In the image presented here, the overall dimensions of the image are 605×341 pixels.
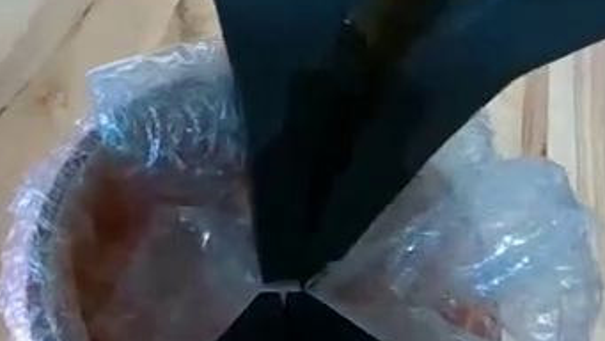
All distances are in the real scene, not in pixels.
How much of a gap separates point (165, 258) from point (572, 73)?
290 mm

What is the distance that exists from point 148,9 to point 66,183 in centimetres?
17.2

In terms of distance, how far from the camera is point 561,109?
330mm

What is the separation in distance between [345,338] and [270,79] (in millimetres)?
50

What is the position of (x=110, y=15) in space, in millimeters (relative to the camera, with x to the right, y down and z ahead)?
(-90, -73, 266)

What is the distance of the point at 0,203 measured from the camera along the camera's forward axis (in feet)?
0.680

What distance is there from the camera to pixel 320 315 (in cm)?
9.2

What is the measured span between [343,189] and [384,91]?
21mm

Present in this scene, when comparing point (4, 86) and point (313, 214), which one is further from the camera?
point (4, 86)

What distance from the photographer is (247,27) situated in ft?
0.333

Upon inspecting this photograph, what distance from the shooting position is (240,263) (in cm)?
13.9

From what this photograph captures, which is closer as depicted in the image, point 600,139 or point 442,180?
point 442,180

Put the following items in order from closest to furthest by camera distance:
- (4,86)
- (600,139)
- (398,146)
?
1. (398,146)
2. (4,86)
3. (600,139)

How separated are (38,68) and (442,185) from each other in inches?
7.18

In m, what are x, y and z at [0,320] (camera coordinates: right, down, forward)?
(-0.107, 0.053, 0.188)

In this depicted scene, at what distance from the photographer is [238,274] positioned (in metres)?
0.138

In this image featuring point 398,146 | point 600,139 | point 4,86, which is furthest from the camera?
point 600,139

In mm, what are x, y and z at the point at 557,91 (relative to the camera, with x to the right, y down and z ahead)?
(138, -42, 337)

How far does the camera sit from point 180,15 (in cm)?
27.9

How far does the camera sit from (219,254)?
13.8 centimetres

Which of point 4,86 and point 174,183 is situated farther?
point 4,86

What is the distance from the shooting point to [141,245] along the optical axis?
0.136 m
